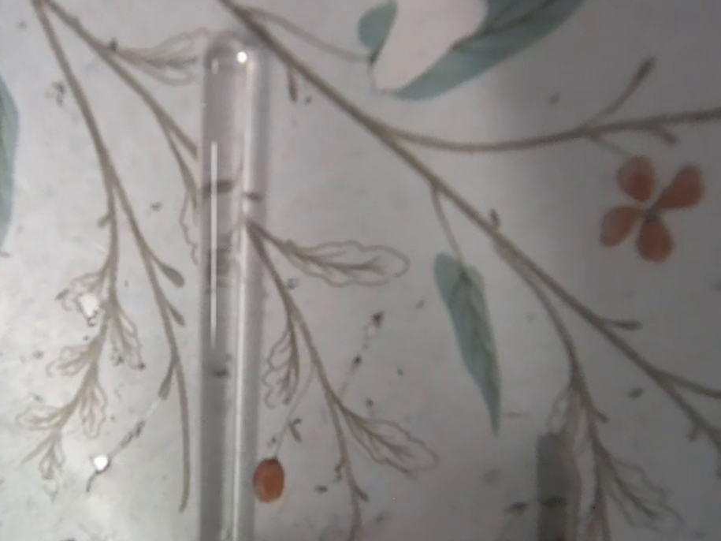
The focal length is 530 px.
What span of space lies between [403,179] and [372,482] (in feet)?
0.155

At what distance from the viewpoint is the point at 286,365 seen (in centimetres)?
8.5

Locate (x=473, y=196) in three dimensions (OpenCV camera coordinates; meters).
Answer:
(0.015, -0.010, 0.085)

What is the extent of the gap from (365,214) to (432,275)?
14mm

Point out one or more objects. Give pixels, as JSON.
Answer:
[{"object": "thin clear glass rod", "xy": [229, 270]}]

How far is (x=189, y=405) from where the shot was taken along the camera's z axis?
0.083m

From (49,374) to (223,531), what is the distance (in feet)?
0.133

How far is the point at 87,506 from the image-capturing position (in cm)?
8.3

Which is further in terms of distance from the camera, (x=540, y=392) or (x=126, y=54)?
(x=540, y=392)

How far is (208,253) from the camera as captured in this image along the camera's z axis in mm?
79

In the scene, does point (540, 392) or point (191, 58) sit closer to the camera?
point (191, 58)

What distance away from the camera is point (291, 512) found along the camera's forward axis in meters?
0.091

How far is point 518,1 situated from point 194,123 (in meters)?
0.045

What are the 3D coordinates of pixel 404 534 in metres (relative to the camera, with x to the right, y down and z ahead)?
(0.007, 0.044, 0.096)

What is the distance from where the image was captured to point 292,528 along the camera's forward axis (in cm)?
9.1

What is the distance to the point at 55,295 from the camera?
0.245ft

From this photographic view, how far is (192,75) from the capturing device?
73 millimetres
